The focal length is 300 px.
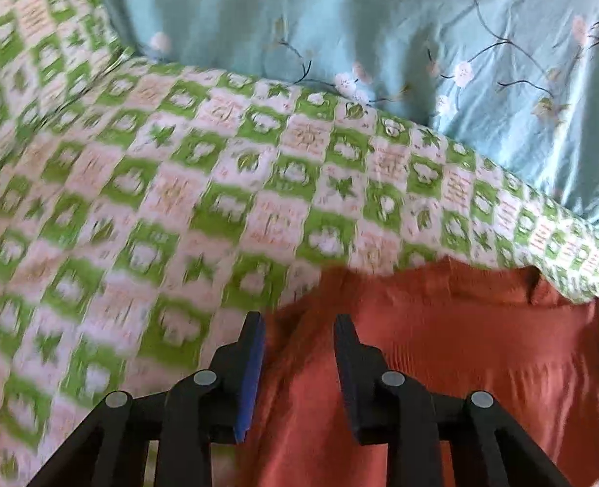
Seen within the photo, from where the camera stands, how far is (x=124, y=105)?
239mm

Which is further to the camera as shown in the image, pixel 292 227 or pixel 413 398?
pixel 292 227

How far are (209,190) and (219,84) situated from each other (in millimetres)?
125

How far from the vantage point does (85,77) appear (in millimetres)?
230

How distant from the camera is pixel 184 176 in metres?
0.228

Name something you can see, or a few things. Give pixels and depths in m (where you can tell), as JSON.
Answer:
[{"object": "rust garment", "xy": [430, 381]}, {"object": "blue quilt", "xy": [353, 5], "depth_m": 0.214}, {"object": "green checked bedsheet", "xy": [120, 190], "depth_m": 0.209}]

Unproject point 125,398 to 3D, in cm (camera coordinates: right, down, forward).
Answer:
(-4.8, 4.2, 6.4)

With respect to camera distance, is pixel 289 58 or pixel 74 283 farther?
pixel 289 58

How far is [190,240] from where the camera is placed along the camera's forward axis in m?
0.209

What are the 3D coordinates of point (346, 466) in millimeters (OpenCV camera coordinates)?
(28, 133, 142)

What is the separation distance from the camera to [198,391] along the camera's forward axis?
0.069 meters

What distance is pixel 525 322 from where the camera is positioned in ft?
0.812

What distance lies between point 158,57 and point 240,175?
0.663 feet

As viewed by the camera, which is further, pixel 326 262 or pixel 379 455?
pixel 326 262

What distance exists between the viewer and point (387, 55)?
25.0cm

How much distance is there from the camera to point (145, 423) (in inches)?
2.45

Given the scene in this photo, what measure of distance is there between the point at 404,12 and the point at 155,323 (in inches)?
13.06

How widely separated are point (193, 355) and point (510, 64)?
15.35 inches
